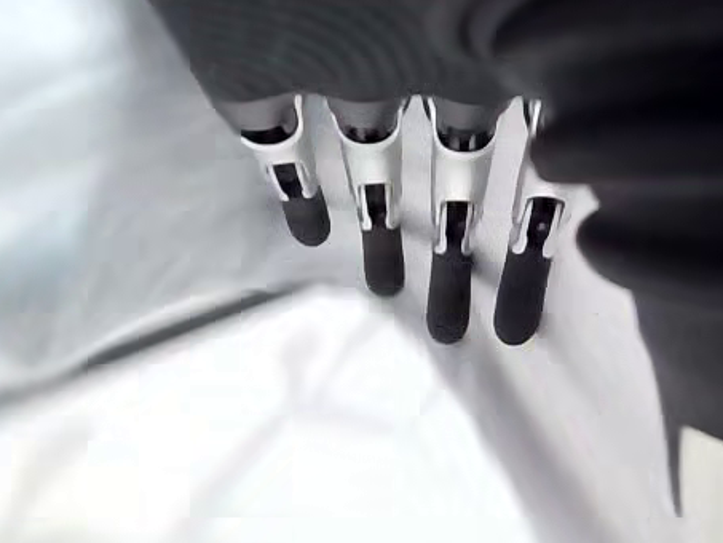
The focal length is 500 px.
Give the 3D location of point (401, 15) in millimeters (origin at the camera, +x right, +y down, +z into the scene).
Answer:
(6, -34, 69)

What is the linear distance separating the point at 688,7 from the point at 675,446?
0.202ft

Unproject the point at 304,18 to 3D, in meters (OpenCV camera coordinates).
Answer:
(-0.008, -0.036, 0.076)

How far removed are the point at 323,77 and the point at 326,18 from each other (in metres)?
0.01

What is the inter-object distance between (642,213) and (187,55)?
7.9 cm

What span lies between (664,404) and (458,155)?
0.09 metres

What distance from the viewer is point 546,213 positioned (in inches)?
6.15

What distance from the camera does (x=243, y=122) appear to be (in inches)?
5.18

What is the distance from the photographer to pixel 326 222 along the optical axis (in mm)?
201

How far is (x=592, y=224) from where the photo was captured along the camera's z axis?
69mm

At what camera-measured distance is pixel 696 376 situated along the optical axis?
6.4 cm

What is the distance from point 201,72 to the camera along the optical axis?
0.10 metres

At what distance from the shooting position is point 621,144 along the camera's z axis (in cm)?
5.9

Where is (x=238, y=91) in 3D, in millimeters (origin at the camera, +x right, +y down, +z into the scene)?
(-22, -33, 99)

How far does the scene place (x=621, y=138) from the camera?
0.193 ft

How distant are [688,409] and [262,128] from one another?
0.387ft

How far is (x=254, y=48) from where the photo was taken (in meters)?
0.09

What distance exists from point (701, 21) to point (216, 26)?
6.6cm
